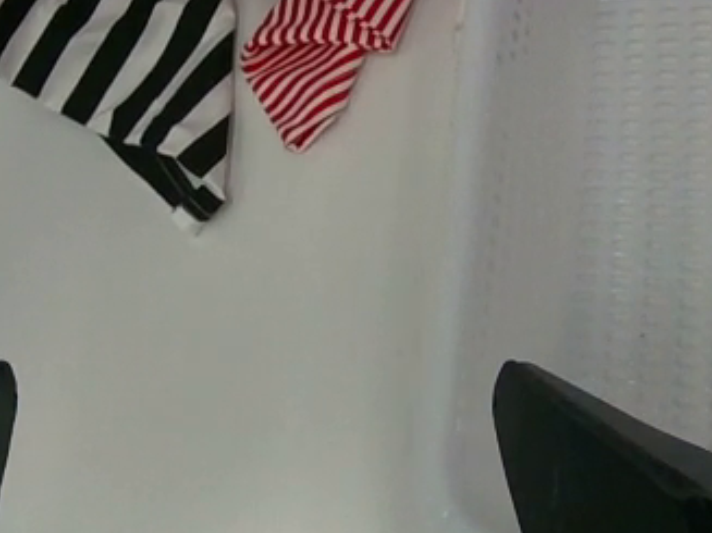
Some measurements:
The distance from the camera to the spot at pixel 118,66 is 542 mm.
Along the camera's viewing axis, the spot at pixel 453,5 is 521 mm out.
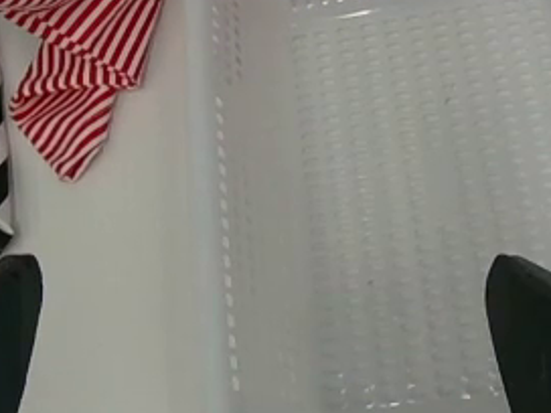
The distance from the camera to the spot at pixel 248,130 is 477 mm.
Along the camera's viewing axis, the spot at pixel 39,118 is 568 mm out.
